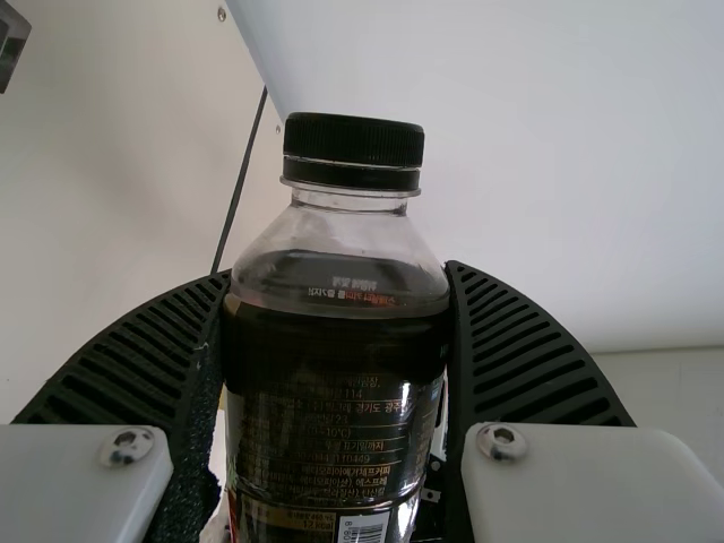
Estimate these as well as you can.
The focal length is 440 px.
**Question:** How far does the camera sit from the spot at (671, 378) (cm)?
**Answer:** 131.3

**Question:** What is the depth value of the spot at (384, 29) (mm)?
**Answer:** 557

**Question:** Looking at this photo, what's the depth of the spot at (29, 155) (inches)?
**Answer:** 11.8

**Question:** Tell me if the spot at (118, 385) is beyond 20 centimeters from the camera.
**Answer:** no

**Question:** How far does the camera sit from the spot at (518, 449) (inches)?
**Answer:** 2.5

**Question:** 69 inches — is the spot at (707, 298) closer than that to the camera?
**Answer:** yes

